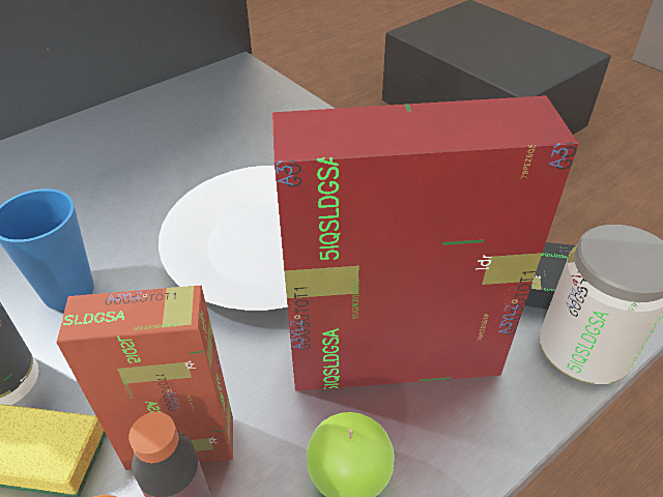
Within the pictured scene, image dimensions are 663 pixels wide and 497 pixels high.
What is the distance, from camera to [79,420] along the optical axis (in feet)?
1.644

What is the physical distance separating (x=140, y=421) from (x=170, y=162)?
0.486 m

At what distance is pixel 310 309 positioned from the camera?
474 millimetres

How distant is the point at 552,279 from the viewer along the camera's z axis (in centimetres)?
61.4

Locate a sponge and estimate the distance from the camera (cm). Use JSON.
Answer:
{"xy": [36, 450], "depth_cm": 48.2}

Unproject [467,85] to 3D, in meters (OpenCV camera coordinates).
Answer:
(0.421, -0.504, 1.861)

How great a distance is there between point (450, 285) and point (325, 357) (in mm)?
129

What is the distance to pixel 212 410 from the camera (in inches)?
17.72

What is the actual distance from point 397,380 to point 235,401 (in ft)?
0.492

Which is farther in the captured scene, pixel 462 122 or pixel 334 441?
pixel 334 441

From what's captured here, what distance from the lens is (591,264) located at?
489mm

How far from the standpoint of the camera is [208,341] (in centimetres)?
42.1

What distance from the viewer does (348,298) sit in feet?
1.539

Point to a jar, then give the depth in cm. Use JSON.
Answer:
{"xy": [608, 302], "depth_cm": 48.4}

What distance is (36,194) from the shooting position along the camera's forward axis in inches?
23.42

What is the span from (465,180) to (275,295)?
286 mm

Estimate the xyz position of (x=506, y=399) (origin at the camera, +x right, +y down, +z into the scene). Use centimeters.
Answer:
(15.9, 13.7, 54.8)

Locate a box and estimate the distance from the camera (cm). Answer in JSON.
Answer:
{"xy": [149, 366], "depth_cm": 40.3}

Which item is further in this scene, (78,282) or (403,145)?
(78,282)

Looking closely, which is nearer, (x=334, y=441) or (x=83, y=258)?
(x=334, y=441)
